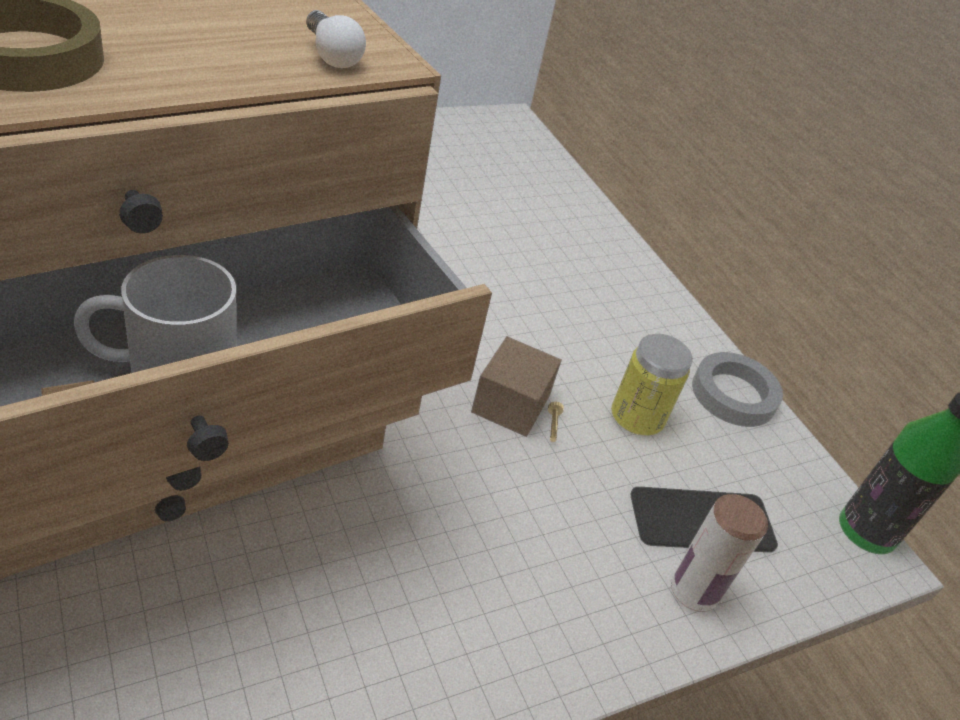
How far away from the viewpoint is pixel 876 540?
0.988 m

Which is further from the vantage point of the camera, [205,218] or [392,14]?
[392,14]

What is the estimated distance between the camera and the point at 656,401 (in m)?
1.025

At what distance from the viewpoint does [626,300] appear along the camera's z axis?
1267 mm

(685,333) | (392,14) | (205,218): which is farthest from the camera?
(392,14)

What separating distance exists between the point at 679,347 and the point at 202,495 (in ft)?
1.809

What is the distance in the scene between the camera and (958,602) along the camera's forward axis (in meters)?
1.798

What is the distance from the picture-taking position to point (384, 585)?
2.822 feet

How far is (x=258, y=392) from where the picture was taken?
0.628m

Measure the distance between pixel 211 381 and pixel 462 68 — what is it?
1101mm

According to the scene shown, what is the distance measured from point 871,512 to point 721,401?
219 millimetres

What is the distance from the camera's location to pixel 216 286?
68.4 centimetres

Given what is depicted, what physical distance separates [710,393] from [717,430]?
0.048 m

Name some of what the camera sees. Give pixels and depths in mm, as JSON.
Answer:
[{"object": "mug", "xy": [167, 300], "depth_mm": 693}, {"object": "can", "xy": [718, 552], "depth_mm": 836}]

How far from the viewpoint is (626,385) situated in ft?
3.420

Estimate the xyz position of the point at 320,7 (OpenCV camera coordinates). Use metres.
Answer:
(-0.135, -0.299, 0.746)

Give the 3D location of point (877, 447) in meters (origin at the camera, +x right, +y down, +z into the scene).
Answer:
(0.947, 0.208, 2.096)
